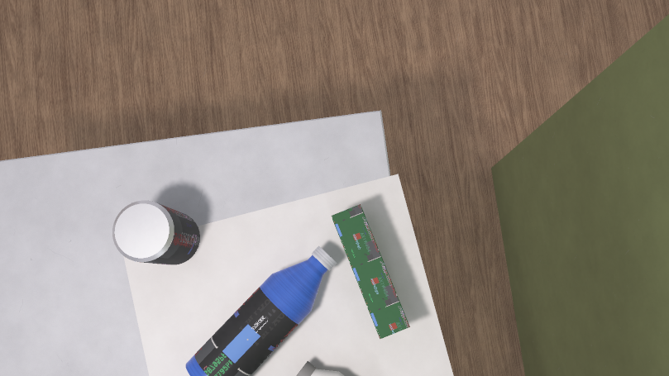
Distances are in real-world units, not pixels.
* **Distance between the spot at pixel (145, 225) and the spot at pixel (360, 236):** 23.3 centimetres
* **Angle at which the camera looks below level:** 81 degrees
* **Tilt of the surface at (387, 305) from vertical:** 90 degrees
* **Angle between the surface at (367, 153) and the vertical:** 90 degrees
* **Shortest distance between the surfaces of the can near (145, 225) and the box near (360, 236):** 16.6 centimetres
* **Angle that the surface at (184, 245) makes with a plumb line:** 0 degrees
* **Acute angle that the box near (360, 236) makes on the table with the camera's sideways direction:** 68 degrees
